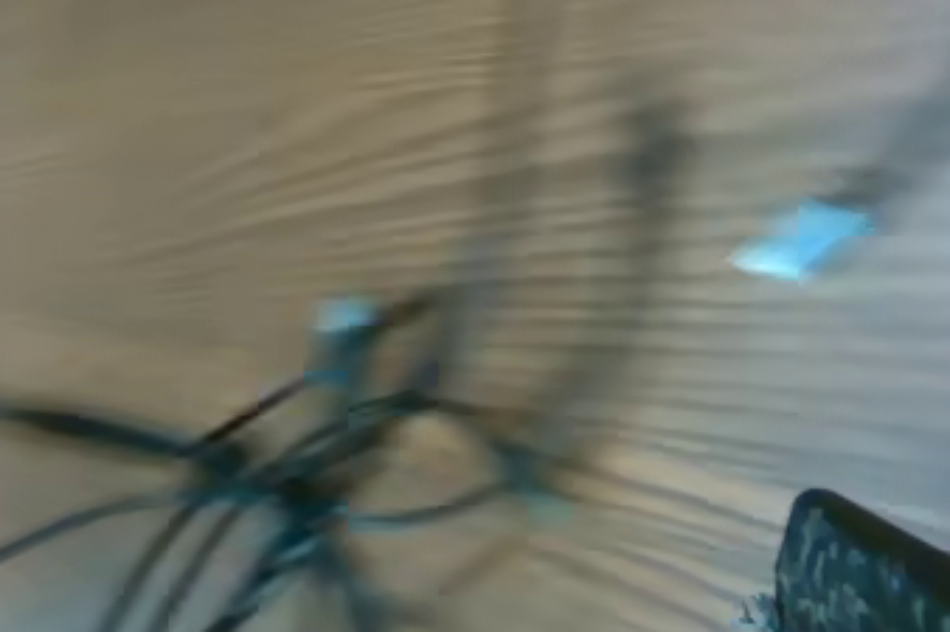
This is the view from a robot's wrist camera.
* **lateral correction for the silver plug located at [813, 237]:** right
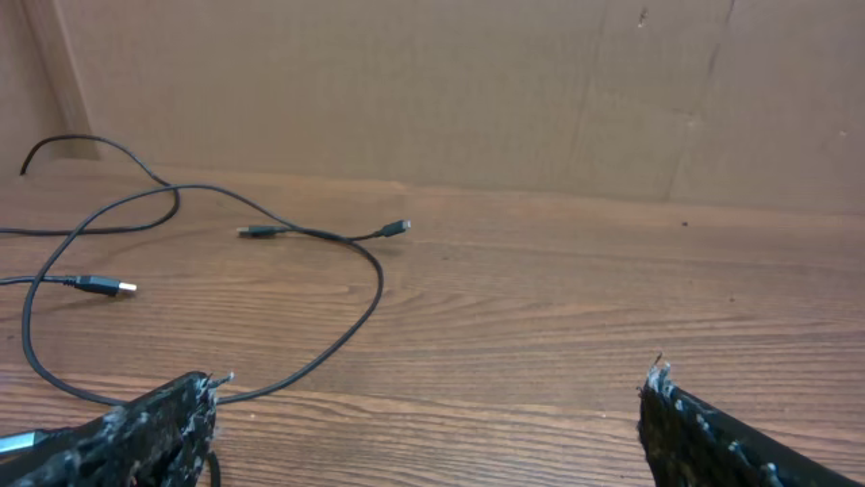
* **lateral correction for the plug located at [106, 286]:** left
